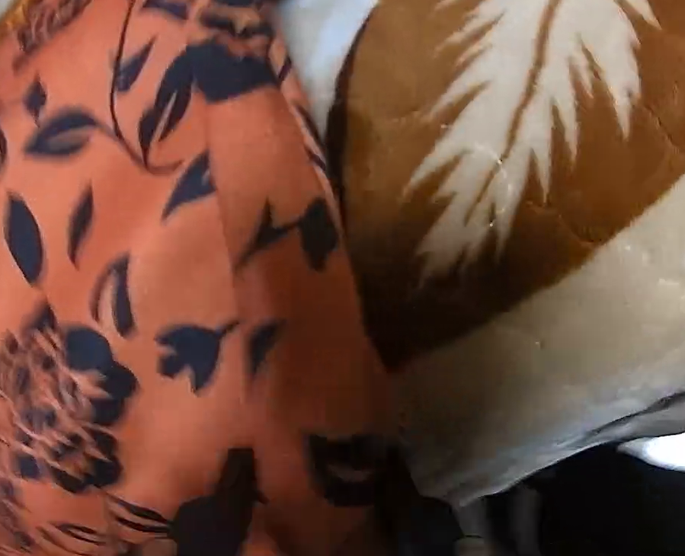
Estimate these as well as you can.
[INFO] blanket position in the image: (643, 273)
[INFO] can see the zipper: 0.
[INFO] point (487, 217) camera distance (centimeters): 11
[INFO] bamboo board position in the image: Not in frame.
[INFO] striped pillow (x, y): Can't see any striped pillow.
